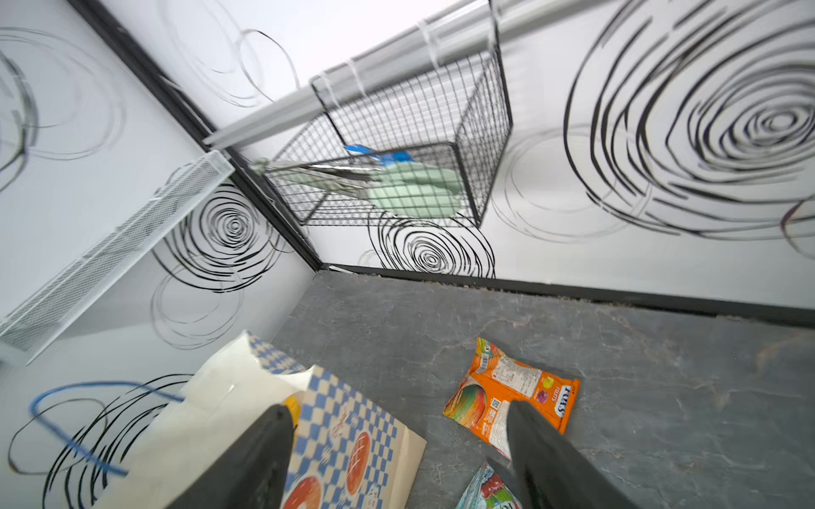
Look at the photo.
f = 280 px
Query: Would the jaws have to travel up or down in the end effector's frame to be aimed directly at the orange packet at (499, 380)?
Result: down
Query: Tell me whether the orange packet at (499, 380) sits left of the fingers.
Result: no
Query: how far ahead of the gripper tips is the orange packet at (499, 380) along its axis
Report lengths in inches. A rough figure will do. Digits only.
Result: 9
